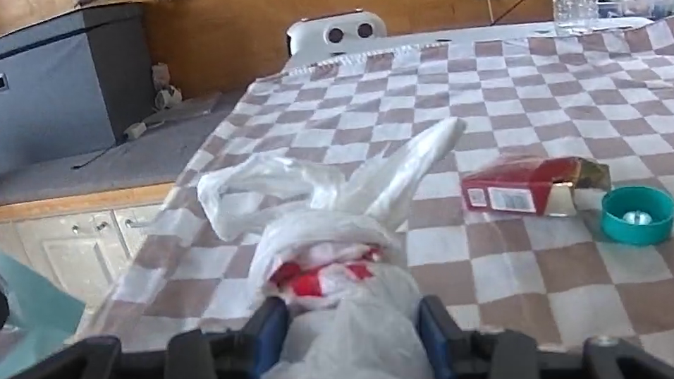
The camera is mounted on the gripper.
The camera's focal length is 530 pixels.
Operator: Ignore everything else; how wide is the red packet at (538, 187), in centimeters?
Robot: 3.6
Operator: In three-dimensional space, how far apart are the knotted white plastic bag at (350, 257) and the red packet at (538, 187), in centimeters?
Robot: 19.8
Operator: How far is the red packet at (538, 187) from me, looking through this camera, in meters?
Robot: 0.305
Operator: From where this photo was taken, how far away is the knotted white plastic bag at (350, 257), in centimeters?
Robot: 14.2
